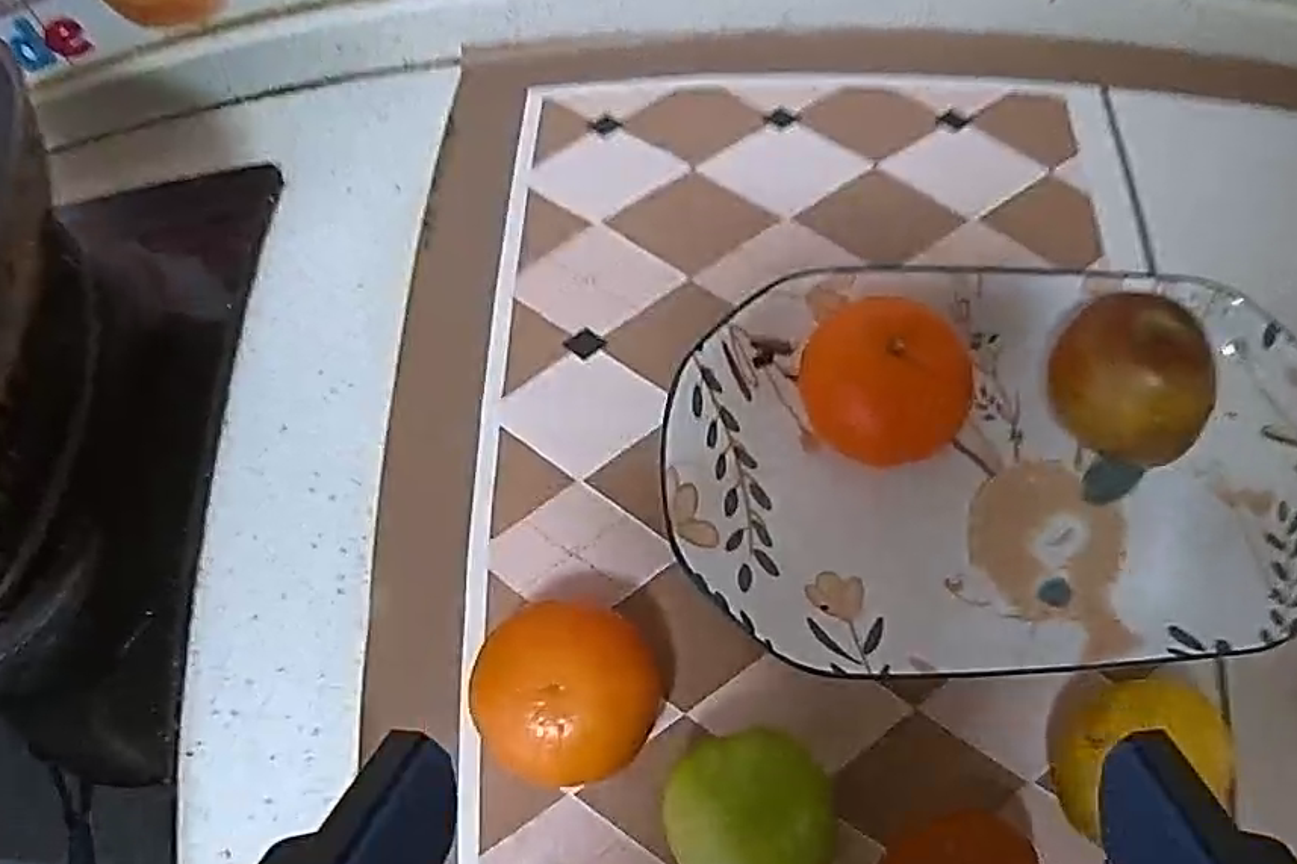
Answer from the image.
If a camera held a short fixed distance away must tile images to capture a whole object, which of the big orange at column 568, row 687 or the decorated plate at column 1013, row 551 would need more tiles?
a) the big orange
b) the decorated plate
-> b
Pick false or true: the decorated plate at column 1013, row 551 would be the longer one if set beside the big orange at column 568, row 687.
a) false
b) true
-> b
